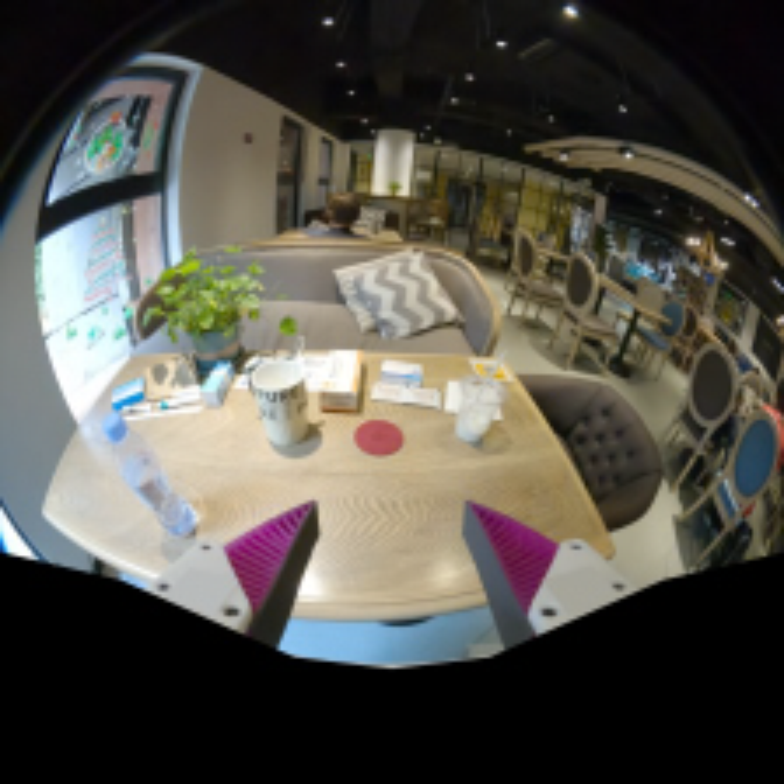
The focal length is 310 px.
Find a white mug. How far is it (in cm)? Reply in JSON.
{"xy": [278, 386], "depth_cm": 47.3}
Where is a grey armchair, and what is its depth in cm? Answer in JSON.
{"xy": [617, 460], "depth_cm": 72.3}
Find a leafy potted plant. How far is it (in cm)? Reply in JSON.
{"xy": [208, 302], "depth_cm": 54.4}
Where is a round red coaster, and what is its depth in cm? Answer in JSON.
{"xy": [376, 435], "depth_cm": 55.9}
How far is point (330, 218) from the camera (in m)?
1.596
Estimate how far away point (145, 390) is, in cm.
57.0
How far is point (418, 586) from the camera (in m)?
0.337
